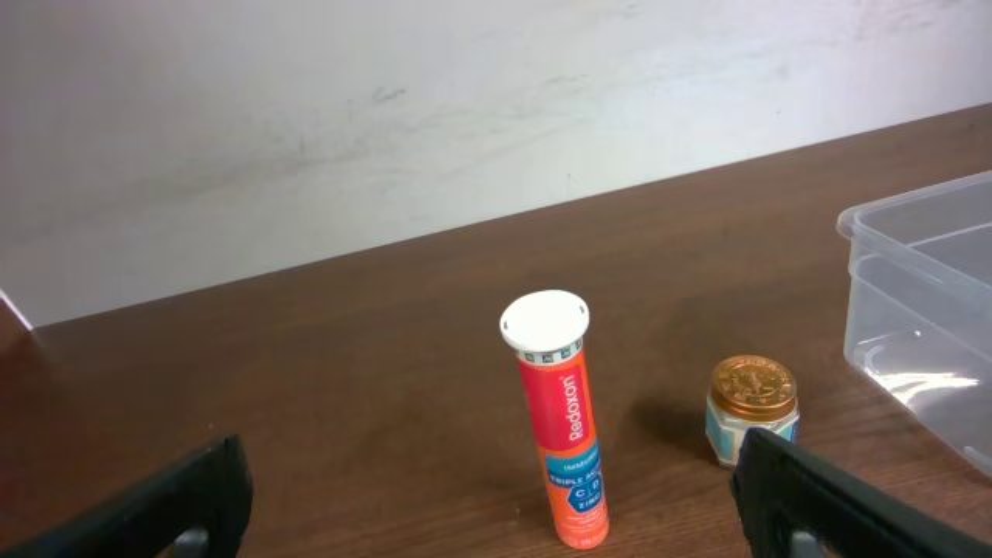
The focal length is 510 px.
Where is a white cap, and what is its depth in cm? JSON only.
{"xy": [546, 318], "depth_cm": 18.2}
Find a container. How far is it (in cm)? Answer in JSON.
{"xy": [918, 340], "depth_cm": 25.2}
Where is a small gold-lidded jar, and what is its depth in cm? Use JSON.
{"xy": [752, 400], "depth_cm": 23.9}
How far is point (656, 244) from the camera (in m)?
0.49
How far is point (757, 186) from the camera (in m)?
0.56
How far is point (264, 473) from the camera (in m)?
0.34
